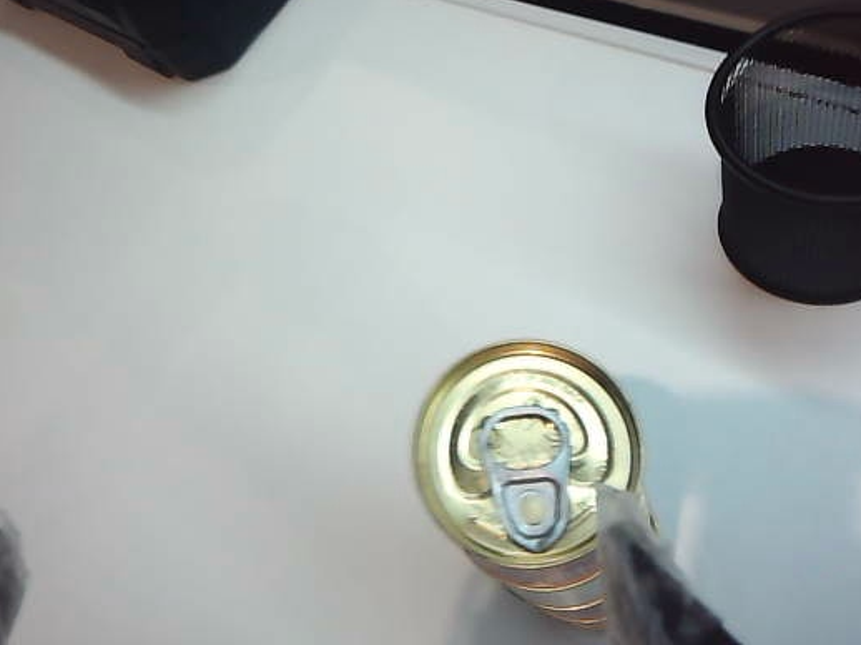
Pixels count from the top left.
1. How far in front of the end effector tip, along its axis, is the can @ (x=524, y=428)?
about 7.5 centimetres
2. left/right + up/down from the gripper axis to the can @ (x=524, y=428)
right 4.4 centimetres / down 5.5 centimetres
